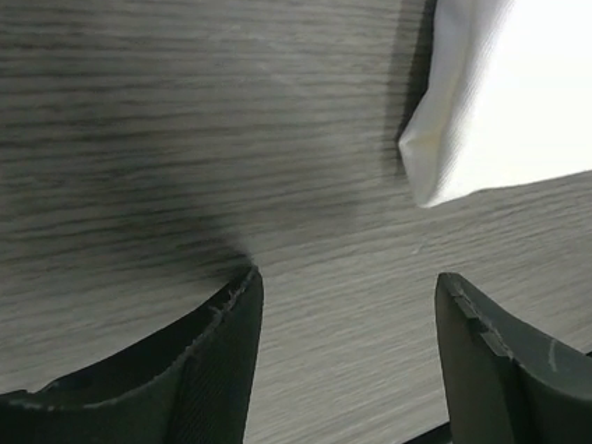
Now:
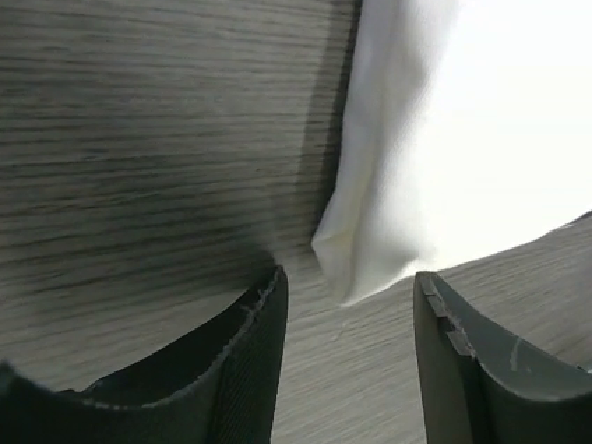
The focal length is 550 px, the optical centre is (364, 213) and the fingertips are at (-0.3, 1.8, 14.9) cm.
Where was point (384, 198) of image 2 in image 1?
[473, 100]
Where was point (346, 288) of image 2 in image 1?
[432, 193]
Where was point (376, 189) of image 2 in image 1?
[465, 89]
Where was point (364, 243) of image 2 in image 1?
[449, 147]
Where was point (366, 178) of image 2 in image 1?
[456, 77]
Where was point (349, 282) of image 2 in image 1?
[433, 187]
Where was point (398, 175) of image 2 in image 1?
[488, 71]
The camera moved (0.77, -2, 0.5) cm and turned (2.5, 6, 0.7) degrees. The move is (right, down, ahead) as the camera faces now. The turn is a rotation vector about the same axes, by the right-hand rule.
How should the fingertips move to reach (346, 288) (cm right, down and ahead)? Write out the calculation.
Match in image 1: (432, 193)
Lens distortion: small
With the camera's turn undone = (432, 193) rotated by (-2.5, -6, -0.7) degrees = (374, 217)
Parallax in y = 217 - 288 = -71 px
Pixels from centre = 217 - 213 = 4 px
Depth = (focal length * move down - pixels from centre * move ahead) / parallax = (550 * (-2) - 4 * 0.5) / (-71) = (-1100 - 2) / (-71) = -1102 / (-71) = 15.5 cm
Right of the camera = (x - centre x) * depth / focal length = (346 - 364) * 15.5 / 550 = -0.5 cm
Down from the camera = (y - centre y) * depth / focal length = (288 - 213) * 15.5 / 550 = 2.1 cm
From the fingertips = (right, down, depth) - fingertips = (-0.5, 2.1, 15.5) - (-0.3, 1.8, 14.9) = (-0.2, 0.3, 0.6) cm
Between the fingers? yes
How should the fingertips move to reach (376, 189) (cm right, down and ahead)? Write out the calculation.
Match in image 1: (465, 89)
Lens distortion: small
With the camera's turn undone = (465, 89) rotated by (-2.5, -6, -0.7) degrees = (404, 115)
Parallax in y = 115 - 189 = -74 px
Pixels from centre = 115 - 213 = -98 px
Depth = (focal length * move down - pixels from centre * move ahead) / parallax = (550 * (-2) - (-98) * 0.5) / (-74) = (-1100 - (-49)) / (-74) = -1051 / (-74) = 14.2 cm
Right of the camera = (x - centre x) * depth / focal length = (376 - 364) * 14.2 / 550 = 0.3 cm
Down from the camera = (y - centre y) * depth / focal length = (189 - 213) * 14.2 / 550 = -0.6 cm
From the fingertips = (right, down, depth) - fingertips = (0.3, -0.6, 14.2) - (-0.3, 1.8, 14.9) = (0.6, -2.4, -0.7) cm
Between the fingers? no
